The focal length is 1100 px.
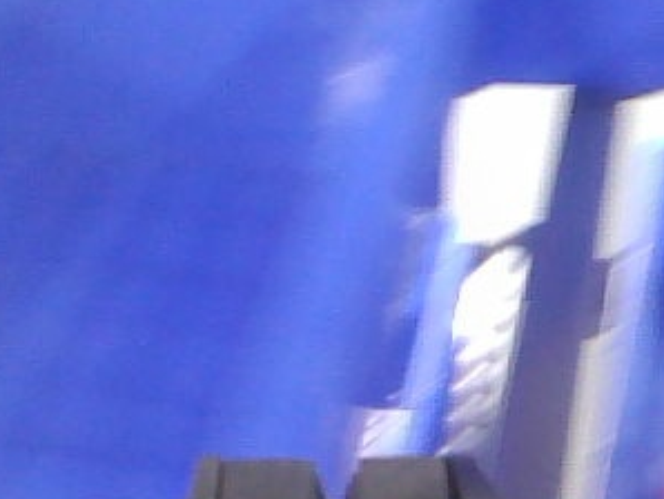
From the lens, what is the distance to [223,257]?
0.510m

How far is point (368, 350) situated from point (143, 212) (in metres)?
0.237

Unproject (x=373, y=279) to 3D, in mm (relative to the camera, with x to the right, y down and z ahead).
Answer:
(12, 9, 326)

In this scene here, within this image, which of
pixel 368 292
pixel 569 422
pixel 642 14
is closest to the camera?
pixel 368 292

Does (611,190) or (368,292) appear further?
(611,190)

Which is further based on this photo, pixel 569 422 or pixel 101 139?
pixel 101 139

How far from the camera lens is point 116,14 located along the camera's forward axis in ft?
1.528

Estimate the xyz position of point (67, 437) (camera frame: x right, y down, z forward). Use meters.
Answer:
(-0.108, 0.077, 0.448)

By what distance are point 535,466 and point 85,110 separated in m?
0.262

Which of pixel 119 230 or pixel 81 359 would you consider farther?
pixel 119 230

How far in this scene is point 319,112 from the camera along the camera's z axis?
1.602 feet

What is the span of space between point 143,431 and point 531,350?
159mm

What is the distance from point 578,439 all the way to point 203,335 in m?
0.167

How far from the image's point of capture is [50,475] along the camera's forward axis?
0.437 meters

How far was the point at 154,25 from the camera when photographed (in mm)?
467

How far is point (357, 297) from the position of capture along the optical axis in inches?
12.51

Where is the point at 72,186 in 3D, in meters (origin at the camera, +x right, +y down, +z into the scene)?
(-0.129, -0.032, 0.545)

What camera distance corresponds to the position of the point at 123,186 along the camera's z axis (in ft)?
1.752

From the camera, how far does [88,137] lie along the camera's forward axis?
522 mm

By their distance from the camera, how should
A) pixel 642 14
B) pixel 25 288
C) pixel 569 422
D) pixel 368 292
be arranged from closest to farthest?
pixel 368 292 < pixel 569 422 < pixel 642 14 < pixel 25 288

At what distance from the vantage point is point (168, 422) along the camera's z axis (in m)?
0.449

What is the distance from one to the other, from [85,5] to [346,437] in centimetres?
25.3

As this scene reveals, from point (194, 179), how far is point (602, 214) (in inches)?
7.48
